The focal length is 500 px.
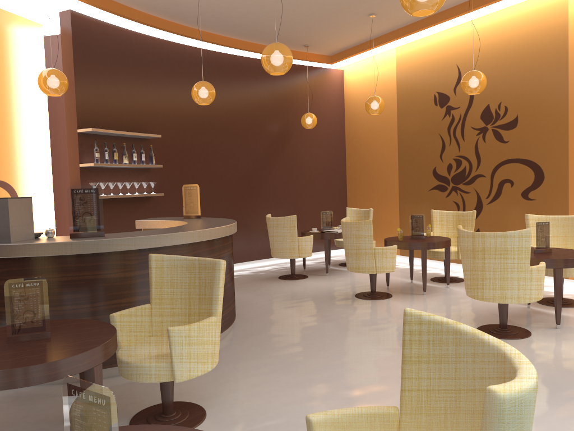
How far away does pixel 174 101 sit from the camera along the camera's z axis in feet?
26.0

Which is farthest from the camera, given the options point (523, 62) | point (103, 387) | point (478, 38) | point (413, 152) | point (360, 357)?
point (413, 152)

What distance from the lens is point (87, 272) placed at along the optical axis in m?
3.78

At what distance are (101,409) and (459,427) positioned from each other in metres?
1.07

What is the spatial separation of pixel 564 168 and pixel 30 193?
23.2 feet

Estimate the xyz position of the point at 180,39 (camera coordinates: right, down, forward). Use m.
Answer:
(-1.73, -2.85, 8.05)

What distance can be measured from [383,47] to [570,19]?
3259 millimetres

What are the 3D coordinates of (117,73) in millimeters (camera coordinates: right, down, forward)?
(-2398, -2008, 7053)

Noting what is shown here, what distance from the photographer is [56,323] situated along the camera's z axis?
9.80 feet

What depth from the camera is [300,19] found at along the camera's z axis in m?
7.67

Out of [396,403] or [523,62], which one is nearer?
[396,403]

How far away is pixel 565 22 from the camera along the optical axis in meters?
6.38

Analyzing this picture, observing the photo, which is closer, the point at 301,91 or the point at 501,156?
the point at 501,156

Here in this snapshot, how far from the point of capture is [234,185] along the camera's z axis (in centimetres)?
885

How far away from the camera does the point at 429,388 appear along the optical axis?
5.40 feet

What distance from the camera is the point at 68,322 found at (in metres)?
2.99

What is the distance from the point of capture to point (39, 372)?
228 centimetres

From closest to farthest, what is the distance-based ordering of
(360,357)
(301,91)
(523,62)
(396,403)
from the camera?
(396,403) < (360,357) < (523,62) < (301,91)

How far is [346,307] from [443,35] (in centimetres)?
489

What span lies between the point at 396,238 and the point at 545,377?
135 inches

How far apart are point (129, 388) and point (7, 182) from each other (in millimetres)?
3923

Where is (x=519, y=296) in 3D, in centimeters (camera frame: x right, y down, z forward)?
(204, 71, 436)

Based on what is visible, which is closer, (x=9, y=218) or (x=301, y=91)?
(x=9, y=218)
